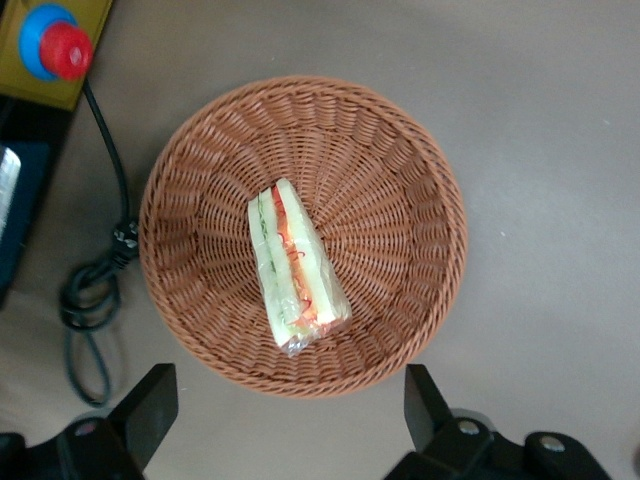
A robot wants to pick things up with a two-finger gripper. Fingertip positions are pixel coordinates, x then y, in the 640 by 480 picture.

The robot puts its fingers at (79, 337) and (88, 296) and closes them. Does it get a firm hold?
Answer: Yes

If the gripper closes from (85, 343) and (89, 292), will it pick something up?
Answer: Yes

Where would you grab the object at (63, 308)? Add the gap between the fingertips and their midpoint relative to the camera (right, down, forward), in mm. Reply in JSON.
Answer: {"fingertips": [[78, 336], [87, 297]], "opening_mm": 46, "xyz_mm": [-254, 76, 408]}

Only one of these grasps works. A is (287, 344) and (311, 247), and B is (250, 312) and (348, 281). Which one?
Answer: B

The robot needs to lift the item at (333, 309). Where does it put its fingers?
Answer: [[246, 313], [353, 279]]

